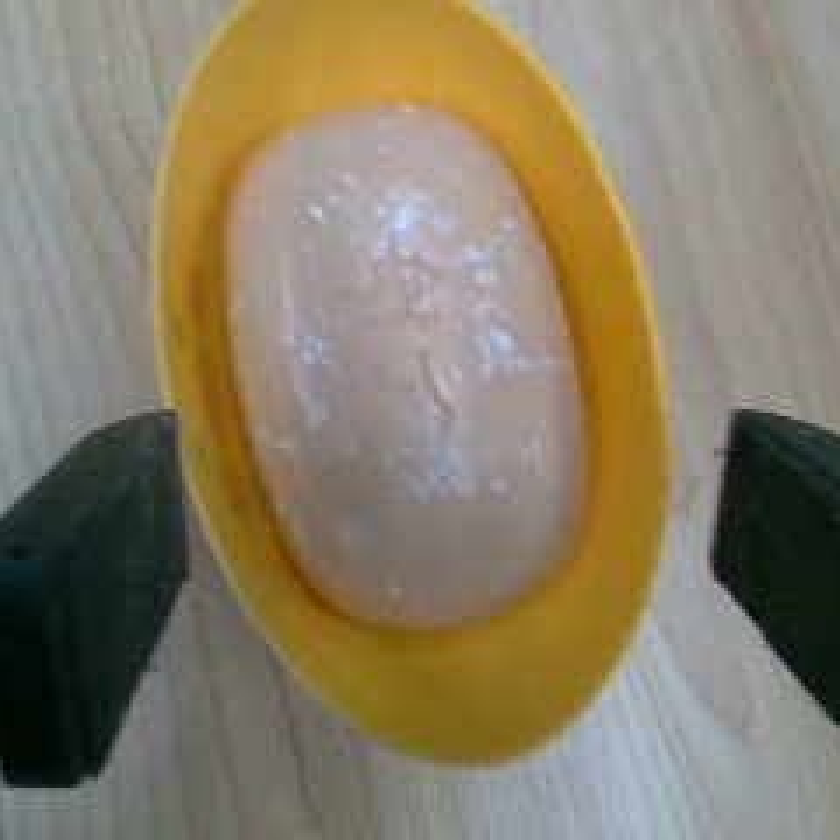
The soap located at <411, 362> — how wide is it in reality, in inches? 2.3 inches.
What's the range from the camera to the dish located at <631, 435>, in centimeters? 13.2 centimeters.
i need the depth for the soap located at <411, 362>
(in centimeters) 13.1 centimeters.
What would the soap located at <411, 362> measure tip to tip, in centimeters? 9.5 centimeters.
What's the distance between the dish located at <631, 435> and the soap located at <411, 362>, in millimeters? 40 millimeters.
